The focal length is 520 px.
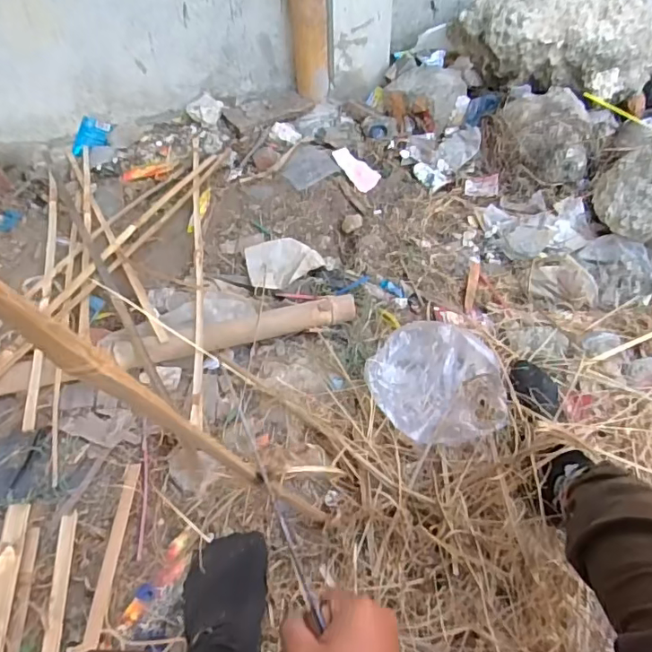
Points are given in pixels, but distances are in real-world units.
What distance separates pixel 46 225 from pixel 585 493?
110.9 centimetres

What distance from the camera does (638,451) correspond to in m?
0.770

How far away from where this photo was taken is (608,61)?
3.558 ft

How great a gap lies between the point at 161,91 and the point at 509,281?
0.955m

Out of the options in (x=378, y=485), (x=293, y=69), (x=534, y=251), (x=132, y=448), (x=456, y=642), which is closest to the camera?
(x=456, y=642)

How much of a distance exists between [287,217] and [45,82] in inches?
25.14

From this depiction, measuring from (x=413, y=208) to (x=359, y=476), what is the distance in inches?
24.48

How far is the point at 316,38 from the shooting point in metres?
1.235

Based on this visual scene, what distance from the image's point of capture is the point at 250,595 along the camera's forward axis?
63.0 cm

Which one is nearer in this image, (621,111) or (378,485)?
(378,485)

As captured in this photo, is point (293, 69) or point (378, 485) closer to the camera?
point (378, 485)

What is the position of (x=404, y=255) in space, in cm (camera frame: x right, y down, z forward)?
(15.7, -14.3, 103.5)

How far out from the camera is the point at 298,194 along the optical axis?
1169mm

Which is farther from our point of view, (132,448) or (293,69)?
(293,69)

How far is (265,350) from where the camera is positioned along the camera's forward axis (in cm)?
91.9

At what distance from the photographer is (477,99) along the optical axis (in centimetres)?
126.9

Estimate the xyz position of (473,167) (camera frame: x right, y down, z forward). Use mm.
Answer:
(342, -369, 1186)

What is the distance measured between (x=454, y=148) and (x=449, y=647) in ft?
3.325

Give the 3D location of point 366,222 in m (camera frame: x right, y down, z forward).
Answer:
(0.087, -0.221, 1.104)

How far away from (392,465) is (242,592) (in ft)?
0.852

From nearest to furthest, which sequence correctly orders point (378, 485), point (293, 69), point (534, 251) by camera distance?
point (378, 485)
point (534, 251)
point (293, 69)

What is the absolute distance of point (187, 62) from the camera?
125.6 centimetres

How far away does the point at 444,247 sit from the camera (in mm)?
1065
